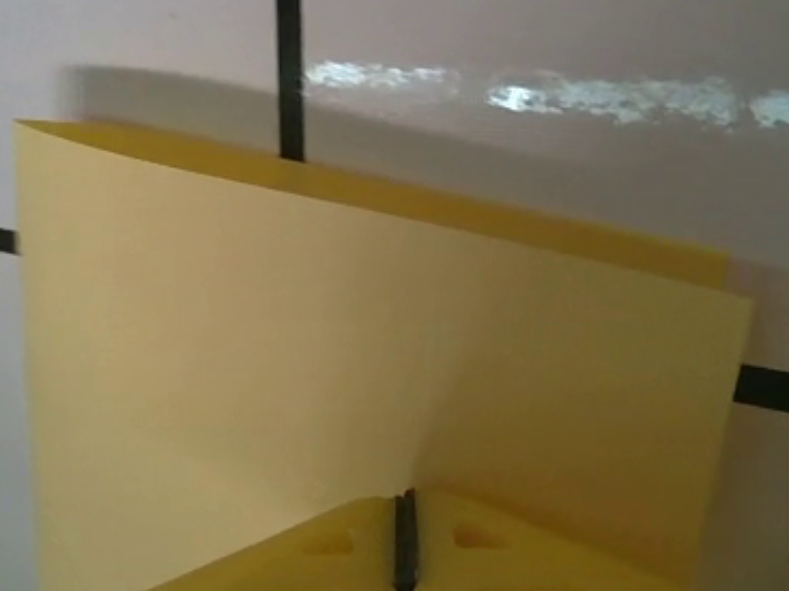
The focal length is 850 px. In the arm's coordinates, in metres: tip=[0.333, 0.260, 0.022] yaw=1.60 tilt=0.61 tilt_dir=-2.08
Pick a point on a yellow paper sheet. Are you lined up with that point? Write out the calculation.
Yellow paper sheet: pixel (267, 338)
Where the gripper would land if lowered vertically: (451, 502)
Offset right in the picture ≈ -0.020 m
Offset up in the picture ≈ 0.020 m
Picture right, in the arm's axes = (cos(yaw), sin(yaw)) = (cos(1.60), sin(1.60)) = (-0.029, 1.000)
Picture up, in the arm's axes = (-sin(yaw), cos(yaw)) = (-1.000, -0.029)
Move = offset right × picture right + offset up × picture up = -0.020 × (-0.029, 1.000) + 0.020 × (-1.000, -0.029) = (-0.019, -0.021) m
New position = tip + move = (0.333, 0.260) + (-0.019, -0.021) = (0.314, 0.239) m
Distance to move = √((-0.019)² + (-0.021)²) = 0.028 m
Lined up (within 0.02 m)? 0.028 ≥ 0.02, so no
